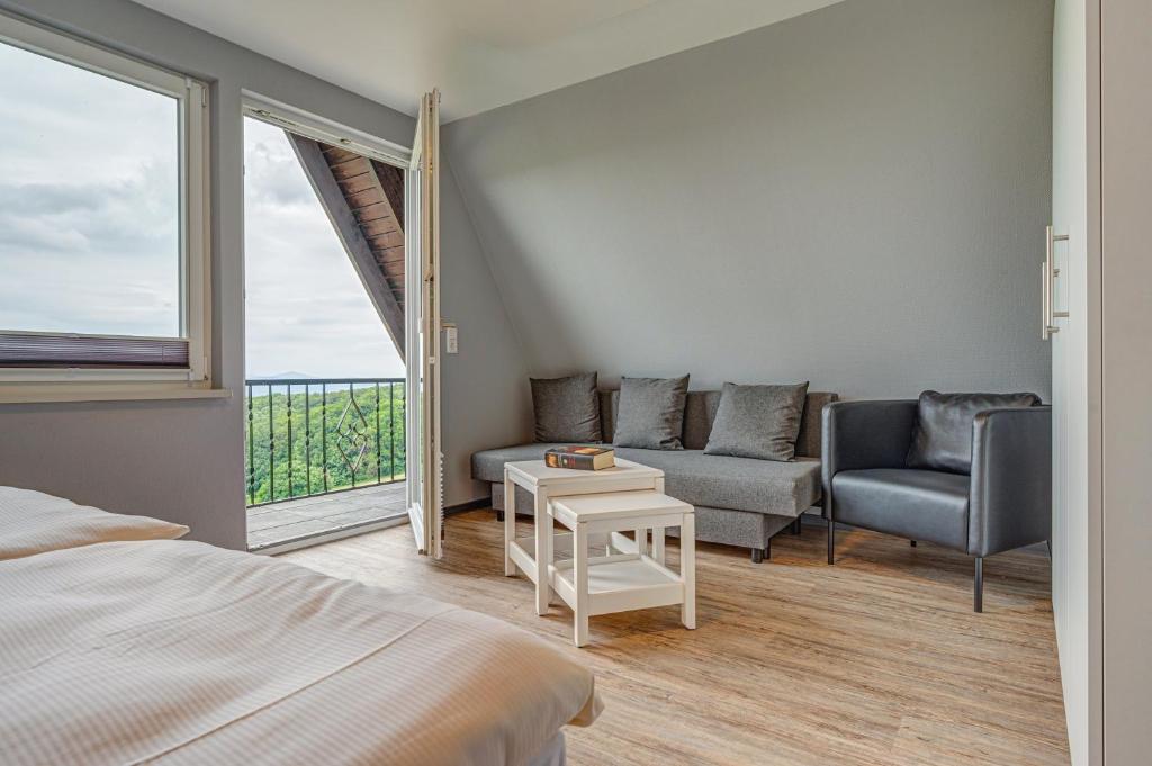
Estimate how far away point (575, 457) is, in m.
2.805
